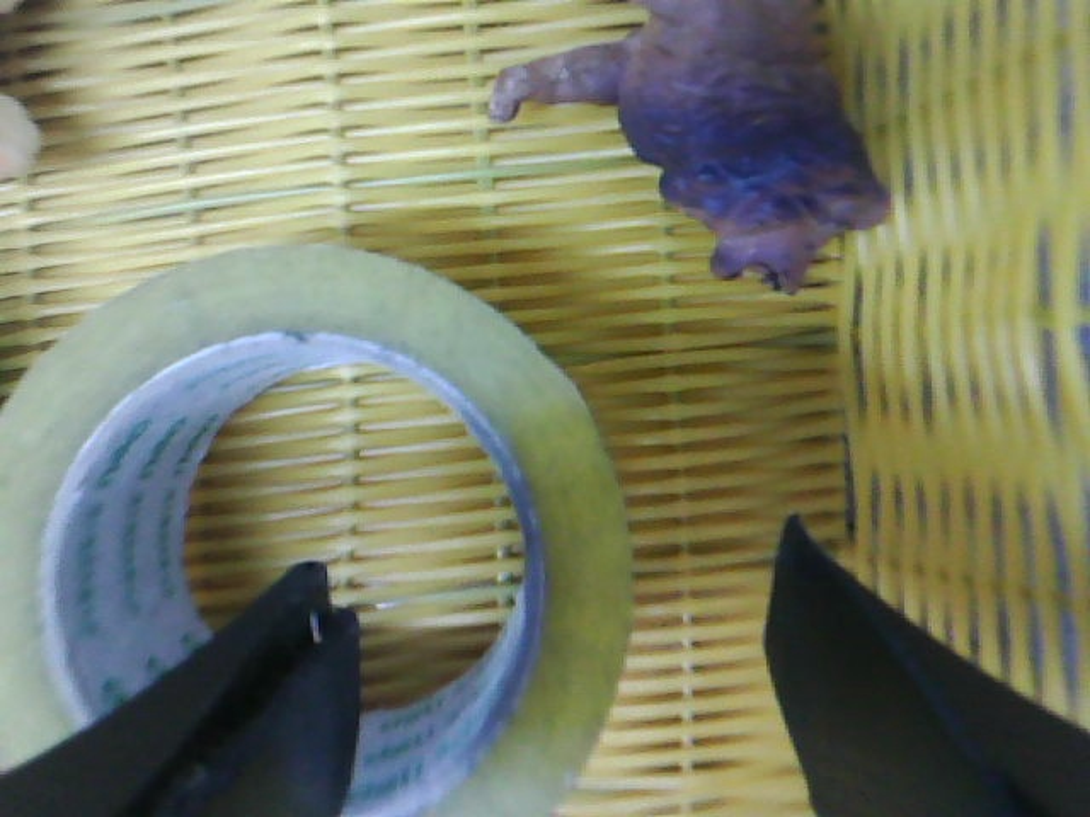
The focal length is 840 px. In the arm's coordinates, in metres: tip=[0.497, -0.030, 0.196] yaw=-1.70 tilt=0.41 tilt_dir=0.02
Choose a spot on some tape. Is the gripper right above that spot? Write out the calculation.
Tape: pixel (111, 421)
Spot straight below the gripper: (569, 587)
Error right in the picture ≈ -0.074 m
Error up in the picture ≈ 0.029 m
Picture right, in the arm's axes = (cos(yaw), sin(yaw)) = (cos(-1.70), sin(-1.70)) = (-0.129, -0.992)
Picture up, in the arm's axes = (-sin(yaw), cos(yaw)) = (0.992, -0.129)
Move = error right × picture right + error up × picture up = -0.074 × (-0.129, -0.992) + 0.029 × (0.992, -0.129) = (0.038, 0.070) m
Target = tip + move = (0.497, -0.030) + (0.038, 0.070) = (0.535, 0.040) m
Distance to move = √(0.038² + 0.070²) = 0.080 m
Lined up (within 0.02 m)? 0.080 ≥ 0.02, so no
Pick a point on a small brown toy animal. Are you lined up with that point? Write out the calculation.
Small brown toy animal: pixel (724, 92)
Spot straight below the gripper: (569, 587)
Error right in the picture ≈ 0.030 m
Error up in the picture ≈ 0.087 m
Picture right, in the arm's axes = (cos(yaw), sin(yaw)) = (cos(-1.70), sin(-1.70)) = (-0.129, -0.992)
Picture up, in the arm's axes = (-sin(yaw), cos(yaw)) = (0.992, -0.129)
Move = error right × picture right + error up × picture up = 0.030 × (-0.129, -0.992) + 0.087 × (0.992, -0.129) = (0.082, -0.041) m
Target = tip + move = (0.497, -0.030) + (0.082, -0.041) = (0.579, -0.071) m
Distance to move = √(0.082² + (-0.041)²) = 0.092 m
Lined up (within 0.02 m)? 0.092 ≥ 0.02, so no
